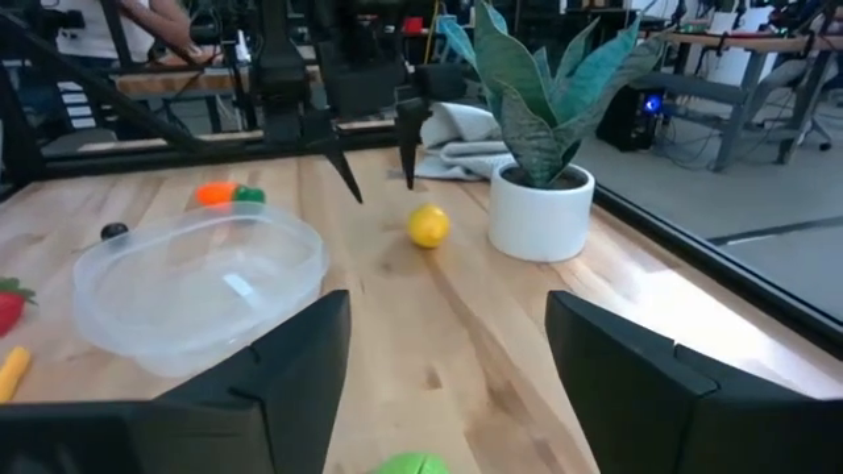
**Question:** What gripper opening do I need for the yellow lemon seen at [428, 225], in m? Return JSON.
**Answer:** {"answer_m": 0.041}

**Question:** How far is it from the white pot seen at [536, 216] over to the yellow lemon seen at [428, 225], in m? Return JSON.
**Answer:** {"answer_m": 0.104}

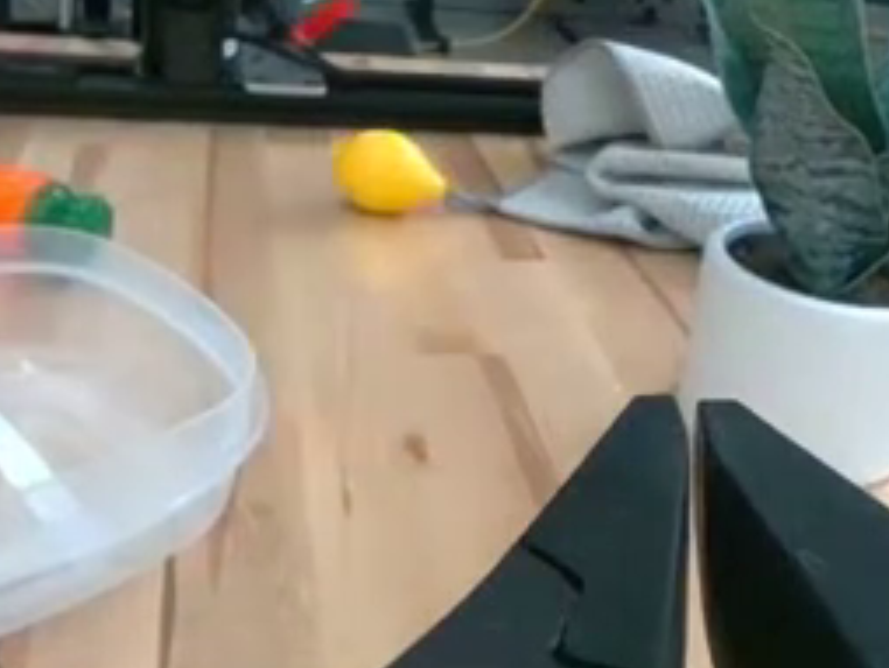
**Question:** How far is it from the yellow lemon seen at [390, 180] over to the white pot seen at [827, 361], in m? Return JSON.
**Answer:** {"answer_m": 0.286}

